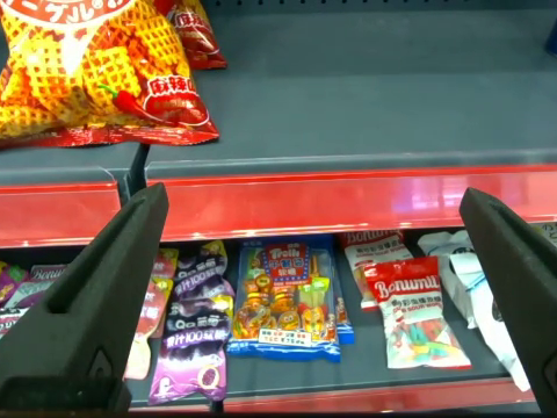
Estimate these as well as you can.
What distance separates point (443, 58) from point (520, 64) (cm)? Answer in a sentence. I'd say 7.2 cm.
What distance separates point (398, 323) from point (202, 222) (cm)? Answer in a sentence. I'd say 44.3 cm.
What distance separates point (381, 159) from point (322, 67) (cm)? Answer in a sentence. I'd say 14.7 cm.
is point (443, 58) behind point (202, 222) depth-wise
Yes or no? Yes.
